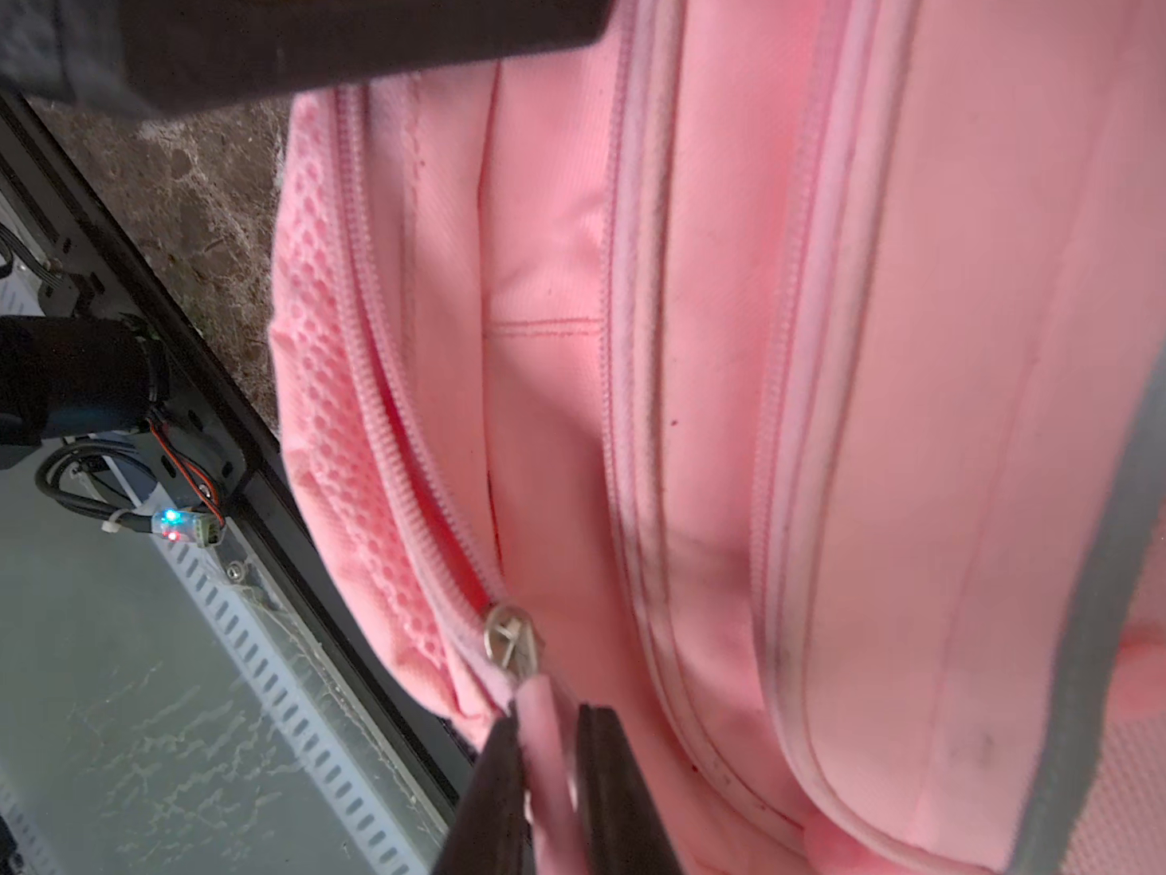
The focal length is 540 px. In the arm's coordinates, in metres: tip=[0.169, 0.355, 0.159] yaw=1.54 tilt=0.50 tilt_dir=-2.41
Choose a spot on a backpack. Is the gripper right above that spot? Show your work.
Backpack: pixel (798, 325)
Going straight down, the gripper lands at: (556, 739)
Offset right in the image ~ 0.036 m
Offset up in the image ~ 0.067 m
Image right, in the arm's axes = (cos(yaw), sin(yaw)) = (cos(1.54), sin(1.54)) = (0.031, 1.000)
Image up, in the arm's axes = (-sin(yaw), cos(yaw)) = (-1.000, 0.031)
Move = offset right * image right + offset up * image up = 0.036 * (0.031, 1.000) + 0.067 * (-1.000, 0.031) = (-0.066, 0.038) m
New position = tip + move = (0.169, 0.355) + (-0.066, 0.038) = (0.103, 0.393) m
Length of the move = sqrt((-0.066)**2 + 0.038**2) = 0.076 m
Lined up (within 0.02 m)? 0.076 >= 0.02, so no
